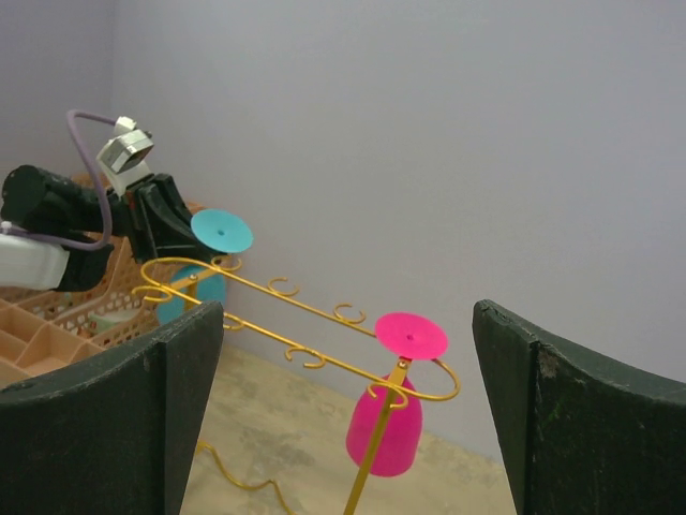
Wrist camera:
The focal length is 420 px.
how much to nudge the hand left or right for the golden rack at (x=167, y=292)
A rough figure will do.
=> 17 centimetres to the left
How far in front of the end effector tip, along its axis, is the golden rack at (x=167, y=292)? A rough figure will do.
=> About 15 centimetres
